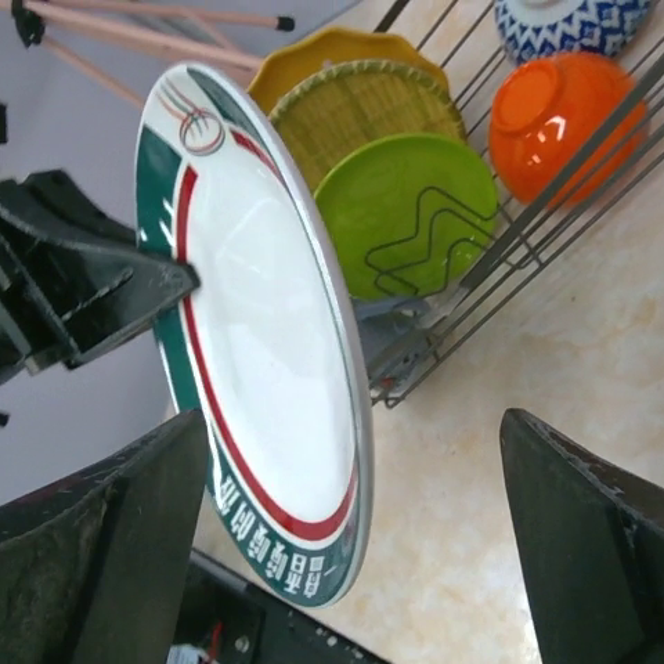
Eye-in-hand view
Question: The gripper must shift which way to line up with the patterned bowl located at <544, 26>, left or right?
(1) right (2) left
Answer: (1) right

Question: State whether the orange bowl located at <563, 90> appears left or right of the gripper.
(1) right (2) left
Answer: (1) right

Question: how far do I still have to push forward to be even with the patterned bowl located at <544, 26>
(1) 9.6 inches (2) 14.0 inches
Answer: (2) 14.0 inches

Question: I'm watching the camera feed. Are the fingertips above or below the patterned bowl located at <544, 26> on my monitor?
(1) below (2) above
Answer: (1) below

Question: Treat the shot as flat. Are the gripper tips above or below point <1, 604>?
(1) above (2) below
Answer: (1) above

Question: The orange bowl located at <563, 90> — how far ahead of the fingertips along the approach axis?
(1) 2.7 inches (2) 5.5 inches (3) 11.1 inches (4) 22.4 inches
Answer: (3) 11.1 inches

